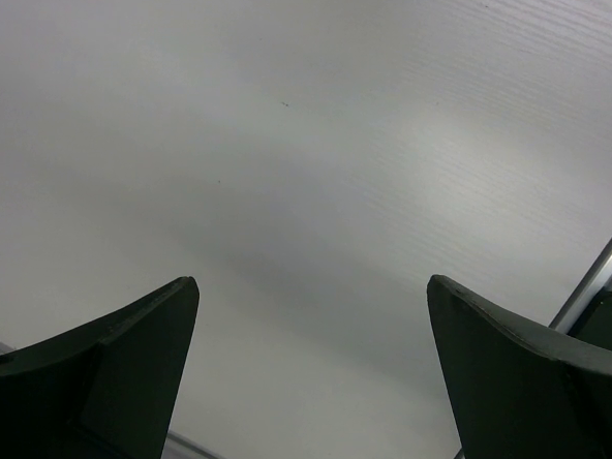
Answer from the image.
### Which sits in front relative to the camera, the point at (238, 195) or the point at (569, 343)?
The point at (569, 343) sits closer.

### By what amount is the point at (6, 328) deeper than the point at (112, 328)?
The point at (6, 328) sits 33.0 cm further back.

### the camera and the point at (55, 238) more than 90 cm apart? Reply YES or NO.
NO

